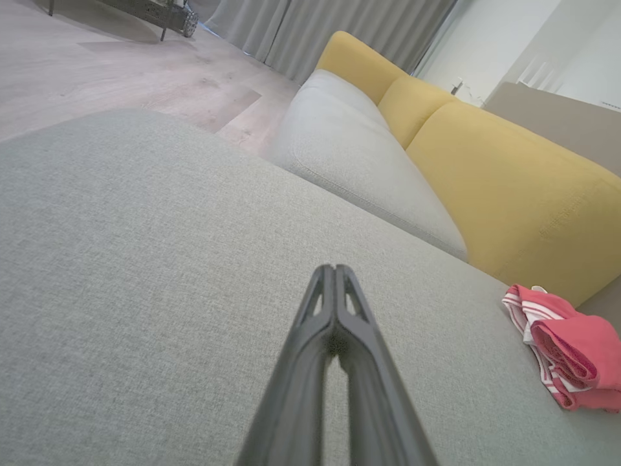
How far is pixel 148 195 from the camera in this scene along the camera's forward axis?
30.5cm

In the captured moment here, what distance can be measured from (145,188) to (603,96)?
6.401ft

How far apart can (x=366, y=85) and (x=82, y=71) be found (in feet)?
6.34

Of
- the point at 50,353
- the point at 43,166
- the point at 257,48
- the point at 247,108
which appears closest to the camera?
the point at 50,353

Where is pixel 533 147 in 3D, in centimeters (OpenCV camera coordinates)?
(64.5, -24.6, 85.5)

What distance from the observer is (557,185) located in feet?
2.34

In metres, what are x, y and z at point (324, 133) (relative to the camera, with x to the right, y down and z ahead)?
(0.038, -0.277, 0.866)

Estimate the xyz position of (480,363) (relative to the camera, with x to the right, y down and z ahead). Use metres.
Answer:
(0.191, 0.147, 0.343)

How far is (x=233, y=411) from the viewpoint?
203 millimetres

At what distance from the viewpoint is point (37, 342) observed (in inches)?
7.17

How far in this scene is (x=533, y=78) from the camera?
5.328 ft

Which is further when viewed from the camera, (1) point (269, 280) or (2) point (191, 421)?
(1) point (269, 280)

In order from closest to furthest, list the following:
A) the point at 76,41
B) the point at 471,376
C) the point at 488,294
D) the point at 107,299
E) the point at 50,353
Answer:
the point at 50,353 → the point at 107,299 → the point at 471,376 → the point at 488,294 → the point at 76,41

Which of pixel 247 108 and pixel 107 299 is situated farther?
pixel 247 108

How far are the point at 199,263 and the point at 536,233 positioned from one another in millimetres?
783

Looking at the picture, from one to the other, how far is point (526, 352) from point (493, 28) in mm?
2386

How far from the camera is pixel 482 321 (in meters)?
0.41

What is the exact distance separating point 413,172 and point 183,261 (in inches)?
37.46

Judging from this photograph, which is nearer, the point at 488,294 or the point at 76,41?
the point at 488,294

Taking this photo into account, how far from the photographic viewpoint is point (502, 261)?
77.8 centimetres

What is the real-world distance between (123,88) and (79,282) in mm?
1378

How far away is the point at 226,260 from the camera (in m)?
0.28

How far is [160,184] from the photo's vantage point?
0.33 metres
